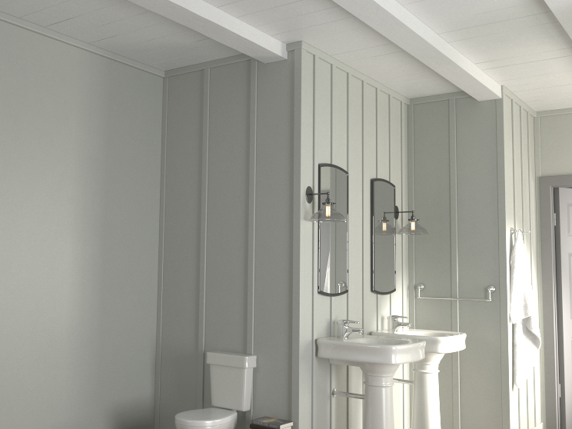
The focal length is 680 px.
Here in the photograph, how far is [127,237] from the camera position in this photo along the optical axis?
459 cm

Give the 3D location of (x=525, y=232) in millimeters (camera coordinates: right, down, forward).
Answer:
(1948, 147, 5859)

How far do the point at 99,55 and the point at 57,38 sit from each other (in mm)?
371

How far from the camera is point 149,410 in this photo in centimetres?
472

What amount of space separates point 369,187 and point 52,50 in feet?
8.07

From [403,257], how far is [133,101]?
2483 mm

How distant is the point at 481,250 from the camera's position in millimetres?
5465

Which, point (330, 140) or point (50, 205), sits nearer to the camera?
point (50, 205)

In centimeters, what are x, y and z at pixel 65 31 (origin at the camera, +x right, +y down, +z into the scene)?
(-137, -114, 410)

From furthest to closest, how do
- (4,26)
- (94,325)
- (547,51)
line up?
1. (547,51)
2. (94,325)
3. (4,26)

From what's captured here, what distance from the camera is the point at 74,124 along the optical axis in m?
4.21

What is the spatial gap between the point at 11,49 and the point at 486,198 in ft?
12.0

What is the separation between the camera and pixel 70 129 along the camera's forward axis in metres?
4.19

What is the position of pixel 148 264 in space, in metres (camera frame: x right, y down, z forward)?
(-0.97, 0.35, 4.76)

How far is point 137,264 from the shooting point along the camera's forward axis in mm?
4663

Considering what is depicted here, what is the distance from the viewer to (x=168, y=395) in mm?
4712

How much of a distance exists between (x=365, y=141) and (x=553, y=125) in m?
2.11

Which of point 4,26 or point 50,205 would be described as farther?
point 50,205

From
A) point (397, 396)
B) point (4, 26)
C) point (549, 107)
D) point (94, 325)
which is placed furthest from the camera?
point (549, 107)

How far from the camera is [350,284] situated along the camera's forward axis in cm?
481

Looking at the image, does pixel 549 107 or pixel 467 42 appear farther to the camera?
pixel 549 107

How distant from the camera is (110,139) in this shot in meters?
4.48

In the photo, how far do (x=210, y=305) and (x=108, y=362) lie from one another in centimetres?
78
